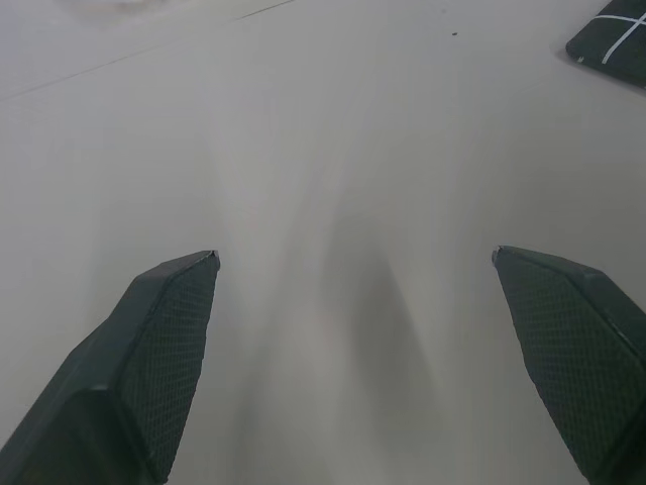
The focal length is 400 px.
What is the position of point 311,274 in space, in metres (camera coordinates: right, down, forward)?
(-0.004, 0.011, 0.149)

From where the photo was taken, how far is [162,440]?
0.214 feet

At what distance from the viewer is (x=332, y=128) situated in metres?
0.189

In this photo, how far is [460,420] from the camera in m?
0.112

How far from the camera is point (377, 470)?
11.0 centimetres

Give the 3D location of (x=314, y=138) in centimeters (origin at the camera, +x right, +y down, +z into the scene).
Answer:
(-0.3, -5.0, 18.7)

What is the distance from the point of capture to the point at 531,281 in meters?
0.083

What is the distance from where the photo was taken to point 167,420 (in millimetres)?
67

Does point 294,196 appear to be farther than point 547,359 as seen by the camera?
Yes

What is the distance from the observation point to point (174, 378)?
7.0cm

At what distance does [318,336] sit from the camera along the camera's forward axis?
135 mm

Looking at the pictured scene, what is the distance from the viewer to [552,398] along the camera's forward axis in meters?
0.075

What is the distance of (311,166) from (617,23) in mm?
175

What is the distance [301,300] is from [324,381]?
0.030 meters

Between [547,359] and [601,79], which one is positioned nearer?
[547,359]

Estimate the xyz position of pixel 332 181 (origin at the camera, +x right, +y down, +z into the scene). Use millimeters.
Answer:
(5, -27, 172)

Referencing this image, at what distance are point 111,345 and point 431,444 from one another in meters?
0.091

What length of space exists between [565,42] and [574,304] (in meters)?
0.205

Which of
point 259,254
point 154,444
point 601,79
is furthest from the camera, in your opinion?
point 601,79

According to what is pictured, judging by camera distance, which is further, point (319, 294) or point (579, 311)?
point (319, 294)

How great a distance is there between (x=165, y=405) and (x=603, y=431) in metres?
0.072

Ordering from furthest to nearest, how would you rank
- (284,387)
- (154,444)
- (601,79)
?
(601,79)
(284,387)
(154,444)

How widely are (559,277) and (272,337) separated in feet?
0.300
